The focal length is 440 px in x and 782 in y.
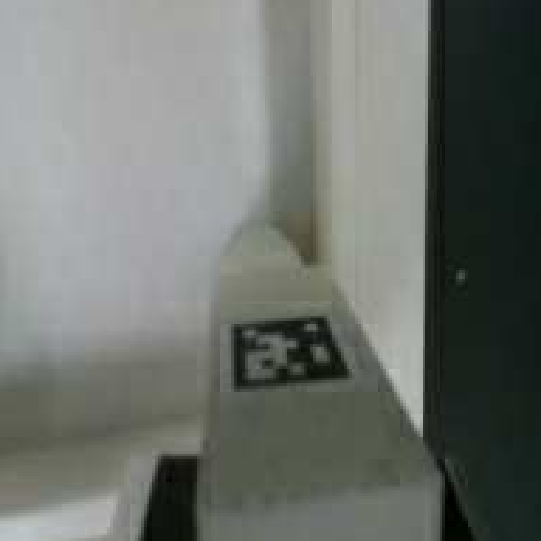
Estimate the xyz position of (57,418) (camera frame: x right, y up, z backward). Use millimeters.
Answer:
(-68, -27, -143)

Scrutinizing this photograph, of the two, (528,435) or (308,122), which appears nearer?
(308,122)

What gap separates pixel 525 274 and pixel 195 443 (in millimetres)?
123

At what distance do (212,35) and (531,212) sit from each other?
4.68 inches

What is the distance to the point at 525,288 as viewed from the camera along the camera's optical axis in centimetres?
16.6

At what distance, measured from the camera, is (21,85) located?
13.0 centimetres

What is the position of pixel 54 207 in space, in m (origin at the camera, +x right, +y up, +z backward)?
(-0.066, 0.011, -0.136)

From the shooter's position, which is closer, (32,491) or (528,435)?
(32,491)

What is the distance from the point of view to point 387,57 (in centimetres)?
11.9

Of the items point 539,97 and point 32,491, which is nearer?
point 32,491

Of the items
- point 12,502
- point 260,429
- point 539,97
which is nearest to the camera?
point 260,429

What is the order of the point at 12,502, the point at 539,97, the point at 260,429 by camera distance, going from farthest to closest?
the point at 539,97, the point at 12,502, the point at 260,429

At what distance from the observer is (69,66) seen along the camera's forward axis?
131 millimetres

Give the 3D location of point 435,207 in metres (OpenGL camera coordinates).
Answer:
(0.058, 0.013, -0.157)

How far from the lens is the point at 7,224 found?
0.134 meters

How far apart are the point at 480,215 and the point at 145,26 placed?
119 millimetres

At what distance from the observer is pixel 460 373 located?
0.166m

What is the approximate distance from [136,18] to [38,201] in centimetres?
4.3

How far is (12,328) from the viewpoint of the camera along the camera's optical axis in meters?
0.138

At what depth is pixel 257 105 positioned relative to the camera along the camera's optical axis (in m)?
0.140

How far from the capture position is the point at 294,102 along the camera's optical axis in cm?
14.2
